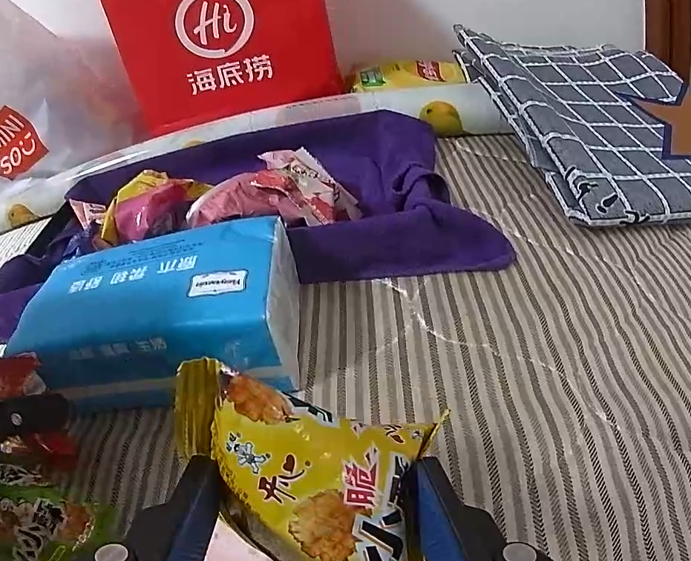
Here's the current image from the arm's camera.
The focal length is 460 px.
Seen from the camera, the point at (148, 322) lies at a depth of 0.190 m.
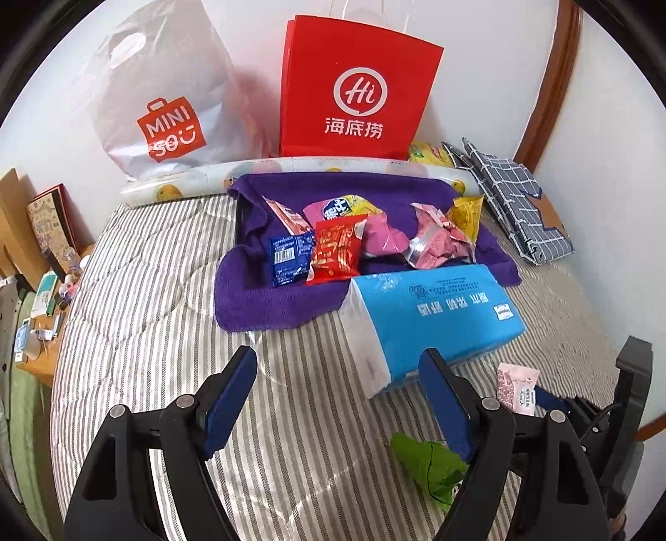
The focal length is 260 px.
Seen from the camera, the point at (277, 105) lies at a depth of 0.387 m.
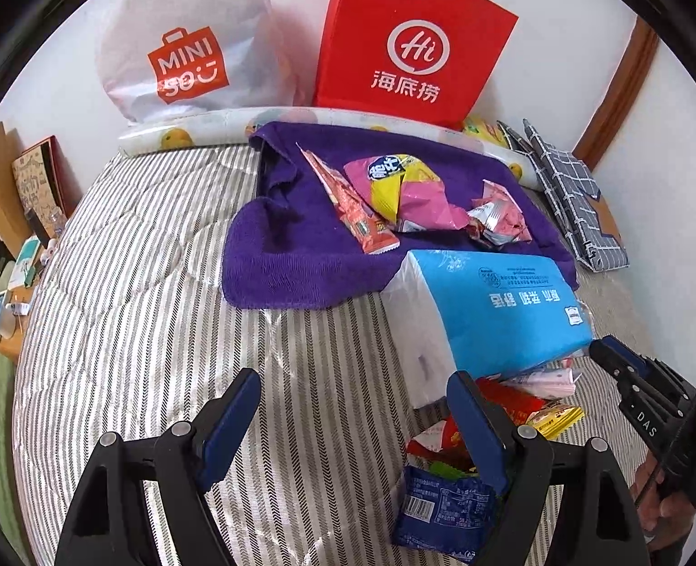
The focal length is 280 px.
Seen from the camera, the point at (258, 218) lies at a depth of 0.177 m.
